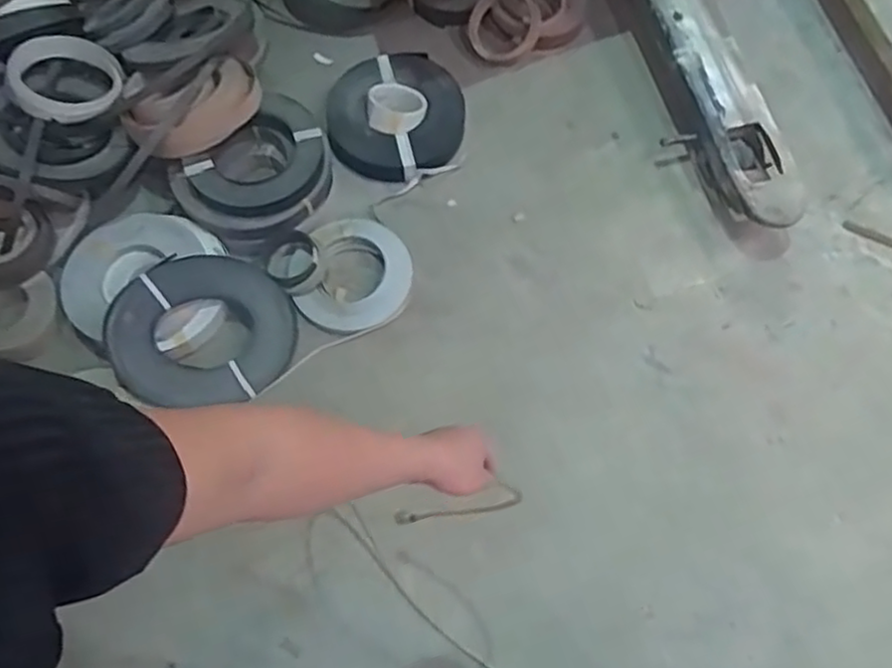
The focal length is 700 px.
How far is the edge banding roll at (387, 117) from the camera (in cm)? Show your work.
Edges: (325, 117), (465, 117)
Actual span ≈ 35.2 cm
Span in the image = 465 - 325 = 140 px
Distance = focal length · actual span / span in the image = 700 · 35.2 / 140 = 176.0 cm
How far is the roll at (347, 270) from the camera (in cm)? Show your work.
Edges: (292, 293), (410, 292)
Actual span ≈ 27.6 cm
Span in the image = √((410 - 292)² + (293 - 292)²) = 118 px
Distance = focal length · actual span / span in the image = 700 · 27.6 / 118 = 163.7 cm
